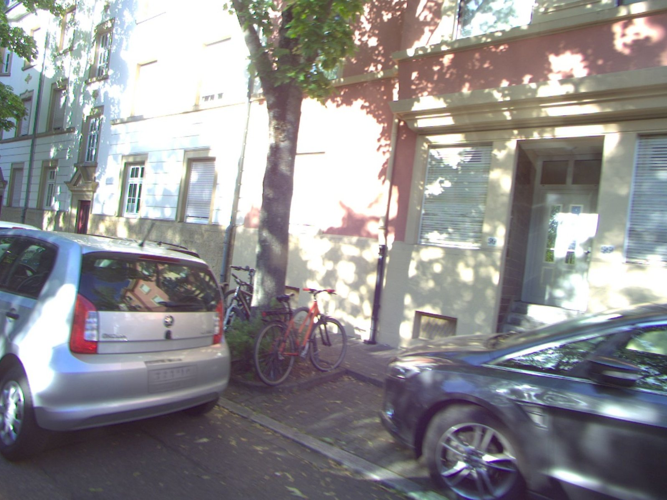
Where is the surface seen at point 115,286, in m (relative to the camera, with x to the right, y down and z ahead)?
(-1.51, 0.24, 2.83)

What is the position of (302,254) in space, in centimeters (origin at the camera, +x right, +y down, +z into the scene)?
(-67, 10, 884)

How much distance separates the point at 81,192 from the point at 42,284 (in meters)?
14.1

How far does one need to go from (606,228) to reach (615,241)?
0.65ft

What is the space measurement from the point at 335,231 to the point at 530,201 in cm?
392

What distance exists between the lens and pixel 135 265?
315 cm

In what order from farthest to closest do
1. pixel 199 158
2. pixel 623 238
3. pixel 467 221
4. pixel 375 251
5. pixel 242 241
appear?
pixel 199 158 → pixel 242 241 → pixel 375 251 → pixel 467 221 → pixel 623 238

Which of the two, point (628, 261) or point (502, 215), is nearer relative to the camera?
point (628, 261)

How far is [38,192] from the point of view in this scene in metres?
17.2

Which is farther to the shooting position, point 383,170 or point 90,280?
point 383,170

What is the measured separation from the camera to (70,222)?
1520cm

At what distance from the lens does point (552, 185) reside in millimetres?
8119

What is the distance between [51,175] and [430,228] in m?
16.9

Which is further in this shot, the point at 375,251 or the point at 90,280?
the point at 375,251

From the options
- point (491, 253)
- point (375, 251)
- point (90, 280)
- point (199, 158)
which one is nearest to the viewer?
point (90, 280)

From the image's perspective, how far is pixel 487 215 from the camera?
677 centimetres

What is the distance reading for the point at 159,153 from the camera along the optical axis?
1227cm

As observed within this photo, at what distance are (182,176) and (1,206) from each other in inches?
593

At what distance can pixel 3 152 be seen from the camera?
19934mm

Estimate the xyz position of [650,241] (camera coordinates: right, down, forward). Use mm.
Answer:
(4307, -107, 5633)

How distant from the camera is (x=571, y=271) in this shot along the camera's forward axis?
781 centimetres

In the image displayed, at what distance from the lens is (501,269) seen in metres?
6.59

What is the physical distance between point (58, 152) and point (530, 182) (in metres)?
17.1
